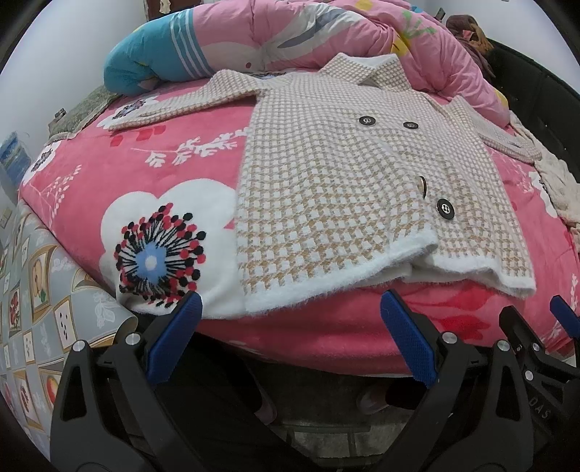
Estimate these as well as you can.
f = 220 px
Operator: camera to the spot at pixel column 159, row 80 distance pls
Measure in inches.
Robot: 23.7 inches.
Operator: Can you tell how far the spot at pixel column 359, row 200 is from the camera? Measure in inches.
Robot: 9.4 inches.
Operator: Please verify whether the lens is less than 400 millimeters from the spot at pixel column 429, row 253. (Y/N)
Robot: Y.
